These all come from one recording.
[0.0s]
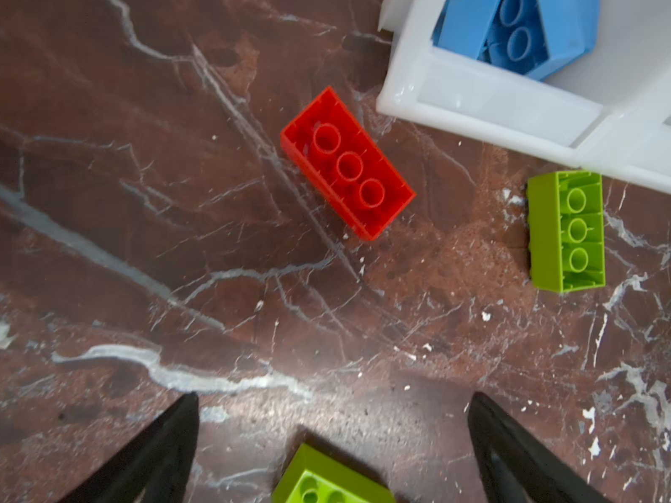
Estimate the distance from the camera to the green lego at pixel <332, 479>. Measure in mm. 144 mm.
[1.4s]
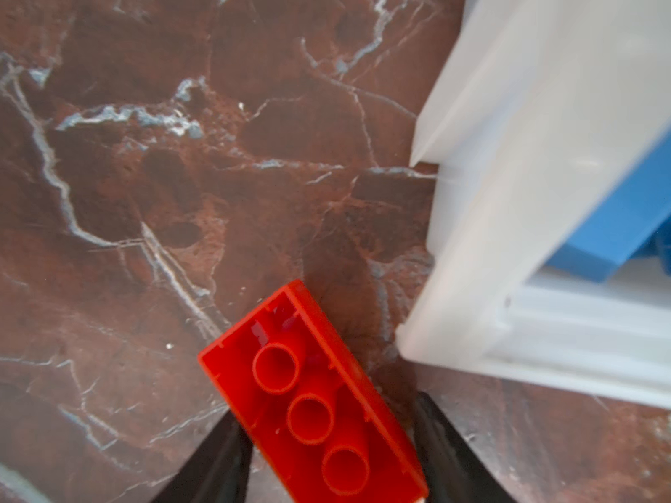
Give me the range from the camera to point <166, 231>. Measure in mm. 102 mm.
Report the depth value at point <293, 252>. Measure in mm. 99 mm.
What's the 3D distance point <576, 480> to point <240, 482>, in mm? 110 mm.
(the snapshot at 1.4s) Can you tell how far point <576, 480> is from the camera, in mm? 96 mm.
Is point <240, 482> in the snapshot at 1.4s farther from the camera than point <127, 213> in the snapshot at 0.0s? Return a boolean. False
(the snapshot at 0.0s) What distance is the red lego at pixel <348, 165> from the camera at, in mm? 140 mm.
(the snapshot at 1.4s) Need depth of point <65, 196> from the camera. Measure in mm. 104 mm.
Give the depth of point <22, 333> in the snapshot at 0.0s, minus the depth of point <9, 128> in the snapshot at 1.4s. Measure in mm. 25 mm.
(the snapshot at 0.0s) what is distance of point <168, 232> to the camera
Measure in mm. 140 mm.
